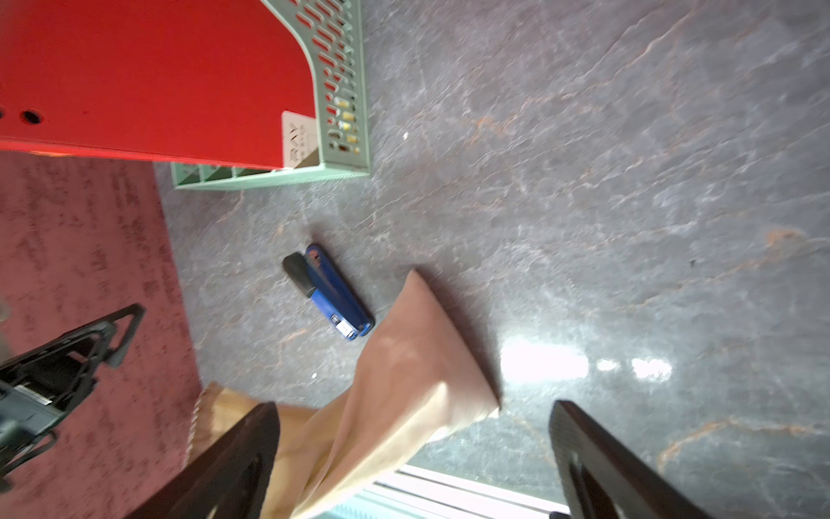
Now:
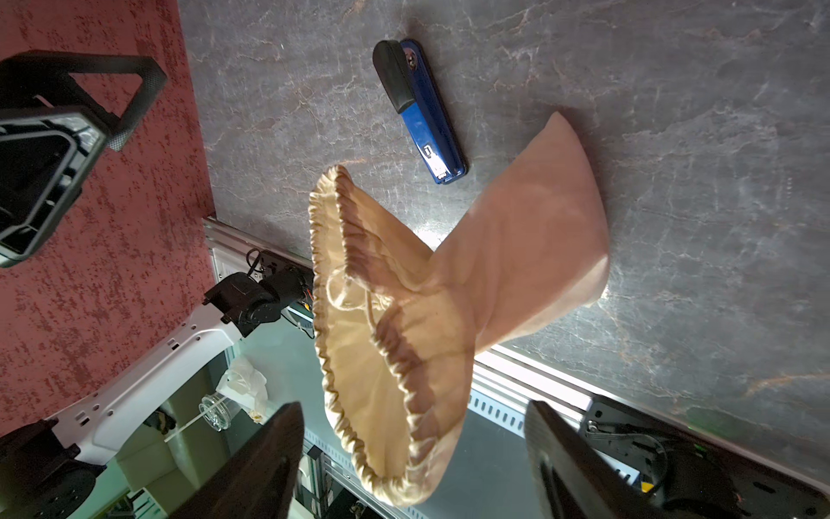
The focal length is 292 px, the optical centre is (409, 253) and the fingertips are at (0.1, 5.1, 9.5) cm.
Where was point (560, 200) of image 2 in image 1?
[402, 346]
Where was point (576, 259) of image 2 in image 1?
[407, 396]
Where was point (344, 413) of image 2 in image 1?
out of view
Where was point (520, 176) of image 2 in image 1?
[380, 331]
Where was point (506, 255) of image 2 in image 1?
[362, 404]
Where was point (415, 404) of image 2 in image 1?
out of view
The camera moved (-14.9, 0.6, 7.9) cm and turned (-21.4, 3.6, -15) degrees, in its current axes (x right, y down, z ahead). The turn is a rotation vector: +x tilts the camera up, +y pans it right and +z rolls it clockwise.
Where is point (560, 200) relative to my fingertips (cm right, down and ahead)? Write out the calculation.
Same point in image 1: (402, 346)
Lens distortion: small
With the camera's turn undone = (402, 346) rotated by (21.4, -3.6, 15) degrees = (375, 228)
Disparity in x = 375 - 560 = -185 px
Pixels from centre = 375 - 409 = -34 px
Depth = (focal length × move right - pixels from centre × move ahead) / disparity = (292 × (-14.9) - (-34) × 7.9) / (-185) = (-4350.8 - (-268.6)) / (-185) = -4082.2 / (-185) = 22.1 cm
Right of the camera ≈ 11.4 cm
Down from the camera ≈ -3.8 cm
Offset = (right, down, depth) - fingertips = (11.4, -3.8, 22.1) - (0.1, 5.1, 9.5) = (11.3, -8.9, 12.6) cm
Between the fingers? no
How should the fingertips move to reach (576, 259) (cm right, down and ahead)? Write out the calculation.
Same point in image 1: (407, 396)
Lens distortion: small
With the camera's turn undone = (407, 396) rotated by (21.4, -3.6, 15) degrees = (370, 271)
Disparity in x = 370 - 576 = -206 px
Pixels from centre = 370 - 409 = -39 px
Depth = (focal length × move right - pixels from centre × move ahead) / disparity = (292 × (-14.9) - (-39) × 7.9) / (-206) = (-4350.8 - (-308.1)) / (-206) = -4042.7 / (-206) = 19.6 cm
Right of the camera = (x - centre x) × depth / focal length = (576 - 409) × 19.6 / 292 = 11.2 cm
Down from the camera = (y - centre y) × depth / focal length = (259 - 253) × 19.6 / 292 = 0.4 cm
Offset = (right, down, depth) - fingertips = (11.2, 0.4, 19.6) - (0.1, 5.1, 9.5) = (11.1, -4.7, 10.1) cm
Between the fingers? no
